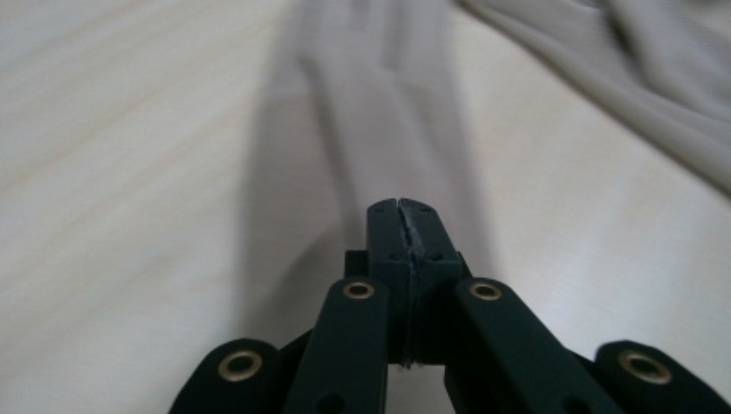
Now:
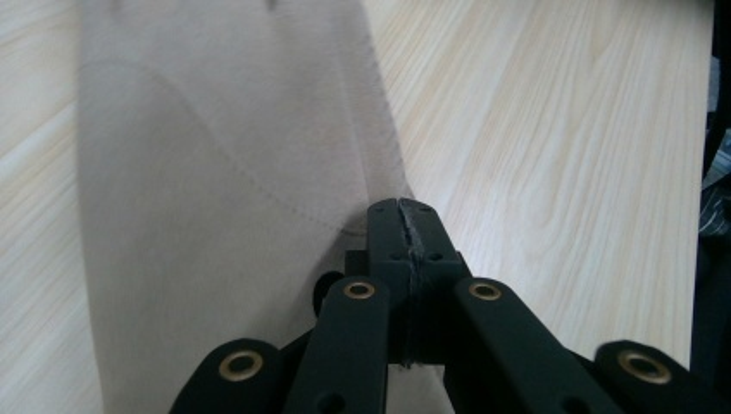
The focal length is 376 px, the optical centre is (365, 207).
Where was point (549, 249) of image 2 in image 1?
out of view
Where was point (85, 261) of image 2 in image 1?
hidden
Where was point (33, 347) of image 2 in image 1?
hidden
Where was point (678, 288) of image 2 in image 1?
out of view
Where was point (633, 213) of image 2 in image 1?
out of view
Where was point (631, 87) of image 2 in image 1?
out of view
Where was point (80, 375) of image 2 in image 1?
hidden
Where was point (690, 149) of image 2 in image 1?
out of view
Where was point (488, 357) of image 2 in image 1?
on the gripper
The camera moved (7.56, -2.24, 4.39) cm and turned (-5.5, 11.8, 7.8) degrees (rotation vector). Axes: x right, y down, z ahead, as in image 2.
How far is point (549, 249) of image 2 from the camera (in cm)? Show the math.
Match in image 1: out of view, so can't triangulate
Estimated depth ≈ 14.2 cm
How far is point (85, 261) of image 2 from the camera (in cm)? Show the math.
Match in image 1: hidden, so can't triangulate
Estimated depth ≈ 10.4 cm
